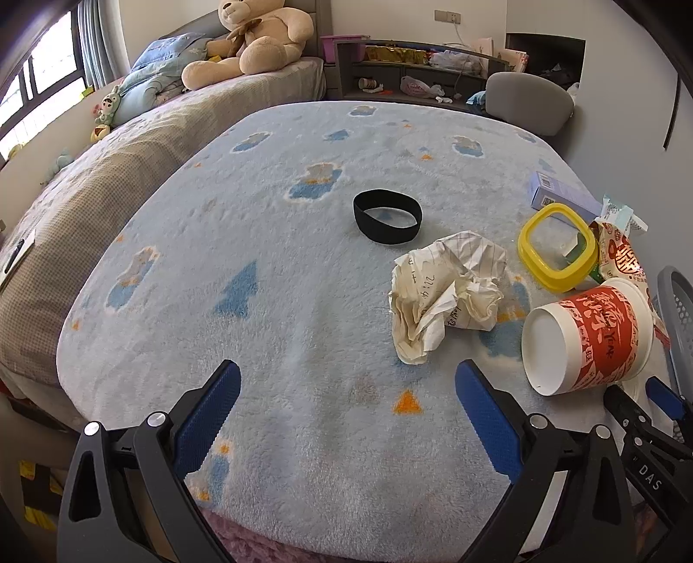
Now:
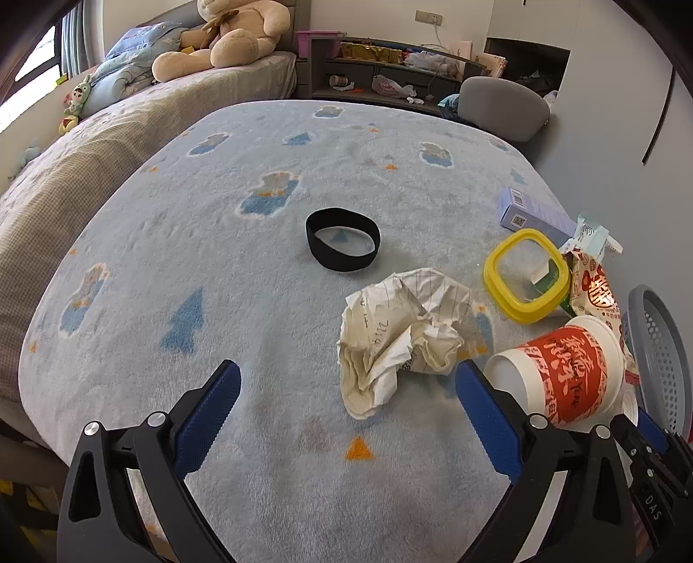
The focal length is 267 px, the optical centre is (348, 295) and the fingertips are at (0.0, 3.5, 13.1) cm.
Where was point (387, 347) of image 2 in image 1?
[433, 301]
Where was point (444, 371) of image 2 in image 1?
[487, 323]
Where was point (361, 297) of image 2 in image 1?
[408, 257]
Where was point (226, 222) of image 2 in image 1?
[276, 206]
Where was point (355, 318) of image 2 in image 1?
[404, 274]
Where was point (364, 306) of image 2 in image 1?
[411, 265]
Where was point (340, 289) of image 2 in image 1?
[387, 259]
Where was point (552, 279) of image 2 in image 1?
[580, 249]
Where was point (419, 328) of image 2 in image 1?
[462, 285]
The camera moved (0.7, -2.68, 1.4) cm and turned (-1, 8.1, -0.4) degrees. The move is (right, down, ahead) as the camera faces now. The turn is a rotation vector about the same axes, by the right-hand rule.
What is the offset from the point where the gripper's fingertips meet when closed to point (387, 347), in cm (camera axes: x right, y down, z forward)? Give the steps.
Same point in image 1: (433, 301)
Lens distortion: small
Without the rotation = (433, 301) rotated by (1, -8.1, 0.4) degrees = (393, 297)
Parallax in y = 297 − 347 = -50 px
Pixels from centre = 297 − 295 = 2 px
Depth = (focal length × move down − pixels from centre × move ahead) ÷ parallax = (267 × (-2.68) − 2 × 1.4) ÷ (-50) = (-715.56 − 2.8) ÷ (-50) = -718.36 ÷ (-50) = 14.4 cm
Right of the camera = (x − centre x) × depth ÷ focal length = (387 − 348) × 14.4 ÷ 267 = 2.1 cm
Down from the camera = (y − centre y) × depth ÷ focal length = (347 − 295) × 14.4 ÷ 267 = 2.8 cm
From the fingertips = (right, down, depth) − fingertips = (2.1, 2.8, 14.4) − (0.0, 3.5, 13.1) = (2.1, -0.7, 1.3) cm
Between the fingers? maybe
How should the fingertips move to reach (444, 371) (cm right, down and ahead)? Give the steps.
Same point in image 1: (487, 323)
Lens distortion: large, but it mostly cancels out here
Without the rotation = (487, 323) rotated by (1, -8.1, 0.4) degrees = (442, 318)
Parallax in y = 318 − 371 = -53 px
Pixels from centre = 318 − 295 = 23 px
Depth = (focal length × move down − pixels from centre × move ahead) ÷ parallax = (267 × (-2.68) − 23 × 1.4) ÷ (-53) = (-715.56 − 32.2) ÷ (-53) = -747.76 ÷ (-53) = 14.1 cm
Right of the camera ≈ 5.5 cm
Down from the camera ≈ 4.3 cm
From the fingertips = (right, down, depth) − fingertips = (5.5, 4.3, 14.1) − (0.0, 3.5, 13.1) = (5.5, 0.8, 1.0) cm
Between the fingers? no
